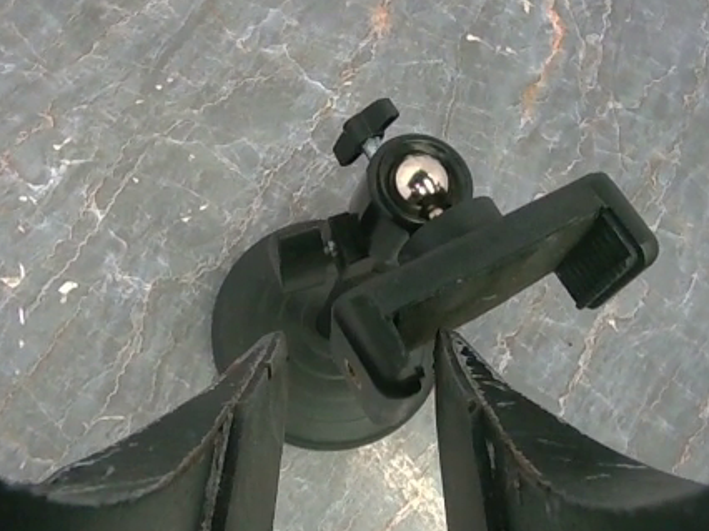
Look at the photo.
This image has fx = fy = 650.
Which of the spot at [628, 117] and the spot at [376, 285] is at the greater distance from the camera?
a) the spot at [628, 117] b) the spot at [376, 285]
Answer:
a
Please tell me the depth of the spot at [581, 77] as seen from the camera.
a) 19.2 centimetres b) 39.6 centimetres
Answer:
b
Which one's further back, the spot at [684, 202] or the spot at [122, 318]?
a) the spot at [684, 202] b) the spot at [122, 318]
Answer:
a
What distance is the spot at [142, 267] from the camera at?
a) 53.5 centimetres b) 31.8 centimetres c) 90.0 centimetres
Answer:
b
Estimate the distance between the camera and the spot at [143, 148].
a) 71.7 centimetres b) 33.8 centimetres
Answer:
b
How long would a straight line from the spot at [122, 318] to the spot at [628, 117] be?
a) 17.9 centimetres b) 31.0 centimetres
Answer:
b
